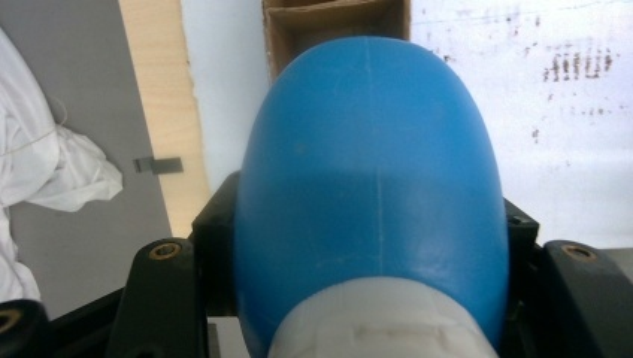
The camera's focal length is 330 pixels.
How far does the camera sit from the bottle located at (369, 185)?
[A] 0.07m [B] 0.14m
A

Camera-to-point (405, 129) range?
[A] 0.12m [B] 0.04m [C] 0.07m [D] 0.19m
C

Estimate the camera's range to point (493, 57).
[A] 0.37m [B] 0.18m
A

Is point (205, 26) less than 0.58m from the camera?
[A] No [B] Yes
B

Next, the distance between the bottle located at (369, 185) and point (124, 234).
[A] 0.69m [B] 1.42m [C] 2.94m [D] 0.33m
B

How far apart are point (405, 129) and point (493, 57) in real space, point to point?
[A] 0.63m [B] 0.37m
B

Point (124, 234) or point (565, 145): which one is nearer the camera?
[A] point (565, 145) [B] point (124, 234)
A

